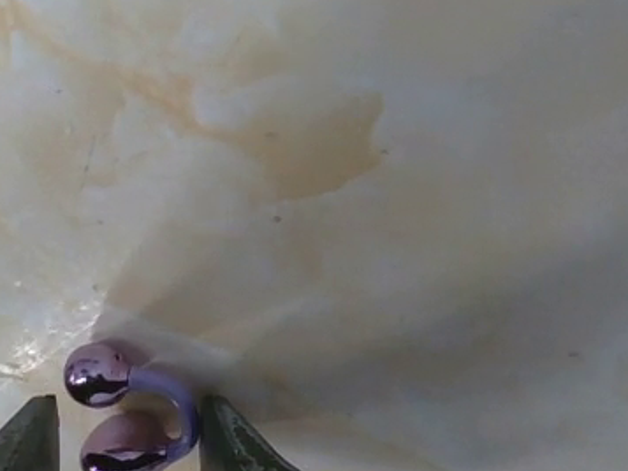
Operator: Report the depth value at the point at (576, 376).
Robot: 0.126 m
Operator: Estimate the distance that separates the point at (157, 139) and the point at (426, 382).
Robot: 0.060 m
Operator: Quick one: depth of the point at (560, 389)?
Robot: 0.128 m
